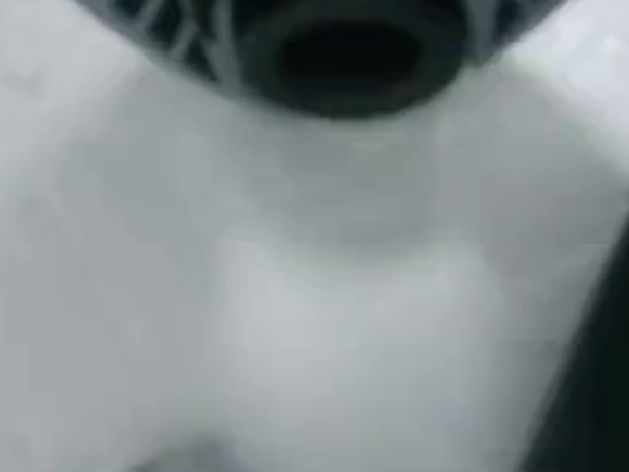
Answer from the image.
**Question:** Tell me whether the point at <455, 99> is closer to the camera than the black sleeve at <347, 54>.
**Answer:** yes

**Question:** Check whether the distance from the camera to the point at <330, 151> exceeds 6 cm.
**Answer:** yes

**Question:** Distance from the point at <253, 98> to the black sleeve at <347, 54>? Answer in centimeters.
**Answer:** around 2.9 cm

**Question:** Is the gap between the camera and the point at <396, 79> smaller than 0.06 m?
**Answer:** no

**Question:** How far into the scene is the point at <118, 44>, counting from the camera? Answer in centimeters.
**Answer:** around 12.0 cm

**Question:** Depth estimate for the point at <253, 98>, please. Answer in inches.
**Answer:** around 4.9 in

